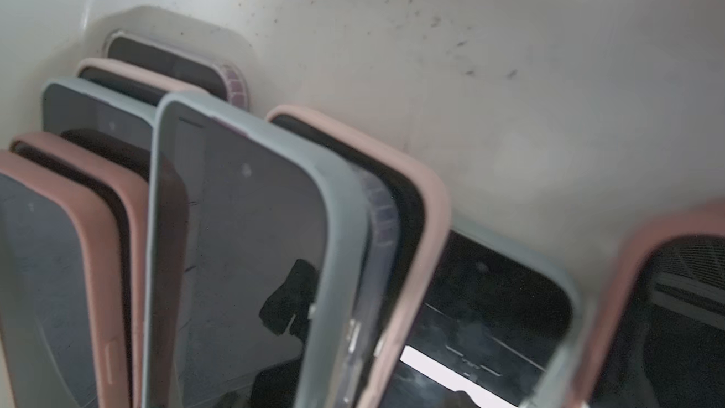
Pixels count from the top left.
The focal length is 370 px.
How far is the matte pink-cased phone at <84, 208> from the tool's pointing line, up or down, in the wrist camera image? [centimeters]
Around 3.1 cm up, I think.
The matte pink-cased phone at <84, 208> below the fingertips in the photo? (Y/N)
N.
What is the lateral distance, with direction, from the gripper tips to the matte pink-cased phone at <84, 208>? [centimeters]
Close to 7.8 cm left.
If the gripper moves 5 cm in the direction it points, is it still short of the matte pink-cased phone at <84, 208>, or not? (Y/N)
N.
